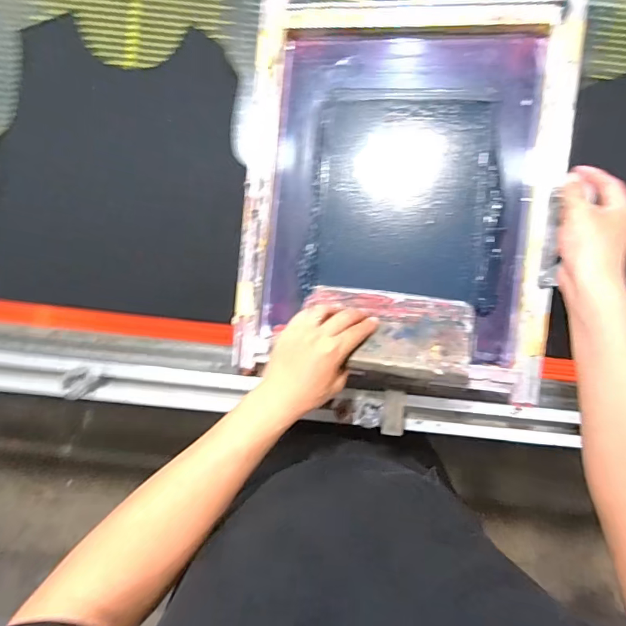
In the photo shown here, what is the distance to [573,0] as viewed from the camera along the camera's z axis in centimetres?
48.4

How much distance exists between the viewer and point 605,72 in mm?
588

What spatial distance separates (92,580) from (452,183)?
551 millimetres

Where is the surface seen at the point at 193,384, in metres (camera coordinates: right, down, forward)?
(-0.183, 0.110, 0.669)

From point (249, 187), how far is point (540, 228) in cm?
38.0

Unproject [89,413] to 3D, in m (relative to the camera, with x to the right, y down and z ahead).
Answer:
(-0.730, 0.329, 1.443)

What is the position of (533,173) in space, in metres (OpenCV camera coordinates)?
(0.272, -0.172, 0.507)

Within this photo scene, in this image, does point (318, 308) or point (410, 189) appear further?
point (410, 189)

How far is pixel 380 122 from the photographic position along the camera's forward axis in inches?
22.27

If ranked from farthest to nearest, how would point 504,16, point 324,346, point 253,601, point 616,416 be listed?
point 504,16
point 324,346
point 616,416
point 253,601

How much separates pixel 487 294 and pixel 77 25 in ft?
2.22

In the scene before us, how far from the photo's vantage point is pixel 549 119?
1.630ft

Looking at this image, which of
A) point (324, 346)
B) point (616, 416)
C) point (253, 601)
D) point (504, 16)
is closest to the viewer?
point (253, 601)

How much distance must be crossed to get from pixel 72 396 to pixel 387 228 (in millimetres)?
480

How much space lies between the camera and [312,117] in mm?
585

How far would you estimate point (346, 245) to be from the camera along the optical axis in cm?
58.9

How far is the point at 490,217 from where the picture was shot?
531 mm

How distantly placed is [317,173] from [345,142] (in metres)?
0.06

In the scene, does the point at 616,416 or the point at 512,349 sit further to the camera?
the point at 512,349

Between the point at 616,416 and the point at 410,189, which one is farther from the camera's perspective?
the point at 410,189

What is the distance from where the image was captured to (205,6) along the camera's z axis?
60.7 cm

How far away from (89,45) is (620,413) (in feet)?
2.58

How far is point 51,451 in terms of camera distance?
5.045ft
